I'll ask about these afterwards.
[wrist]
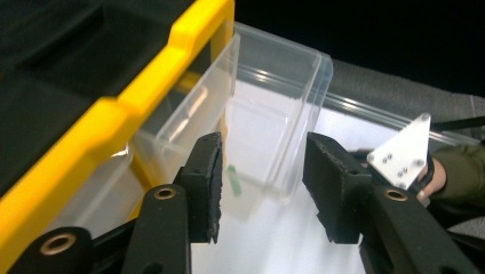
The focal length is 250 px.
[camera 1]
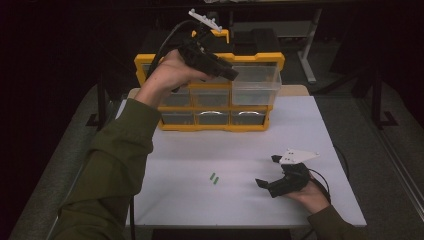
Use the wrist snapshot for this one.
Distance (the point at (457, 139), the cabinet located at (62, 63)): 161.1 centimetres
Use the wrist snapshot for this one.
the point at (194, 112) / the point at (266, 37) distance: 7.9 centimetres
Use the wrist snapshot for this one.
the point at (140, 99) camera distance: 12.5 centimetres
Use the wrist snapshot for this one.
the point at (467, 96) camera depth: 132.5 centimetres
